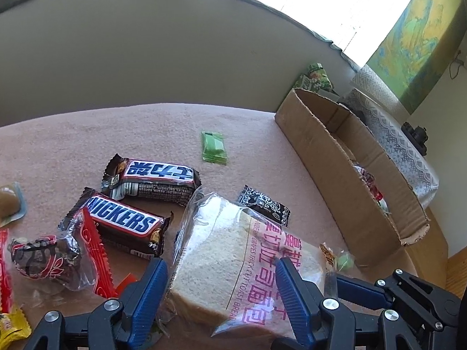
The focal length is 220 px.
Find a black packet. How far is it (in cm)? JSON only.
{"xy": [266, 205], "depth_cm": 19.2}
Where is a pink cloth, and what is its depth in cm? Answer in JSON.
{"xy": [120, 132], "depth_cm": 19.0}
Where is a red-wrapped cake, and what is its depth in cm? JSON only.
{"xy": [48, 256], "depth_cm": 8.4}
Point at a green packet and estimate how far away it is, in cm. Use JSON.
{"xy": [214, 147], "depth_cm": 21.7}
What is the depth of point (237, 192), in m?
0.20
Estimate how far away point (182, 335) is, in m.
0.12
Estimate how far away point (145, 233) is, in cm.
12.8
